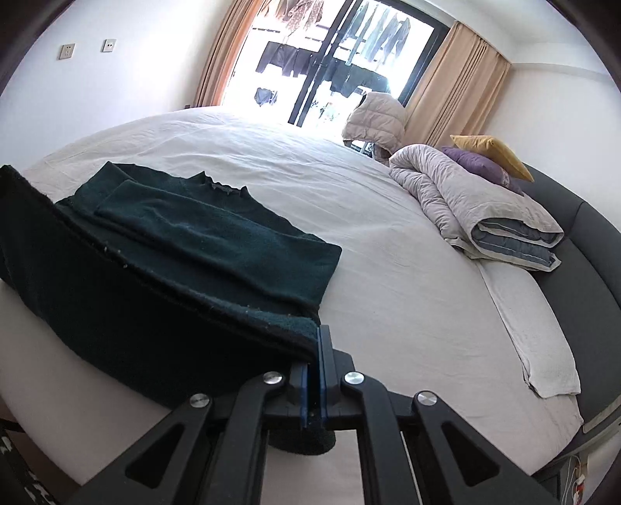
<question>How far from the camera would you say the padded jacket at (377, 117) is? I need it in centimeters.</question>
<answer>Maybe 169.3 cm.</answer>
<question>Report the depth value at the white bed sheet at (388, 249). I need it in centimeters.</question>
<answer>The white bed sheet at (388, 249) sits about 52.4 cm away.</answer>
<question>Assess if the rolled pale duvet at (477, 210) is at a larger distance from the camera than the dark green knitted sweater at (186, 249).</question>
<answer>Yes</answer>
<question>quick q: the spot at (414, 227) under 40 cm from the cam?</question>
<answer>No</answer>
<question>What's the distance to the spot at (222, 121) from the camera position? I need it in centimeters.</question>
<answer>Depth: 87.7 cm.</answer>
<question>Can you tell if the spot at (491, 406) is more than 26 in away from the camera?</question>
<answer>No</answer>
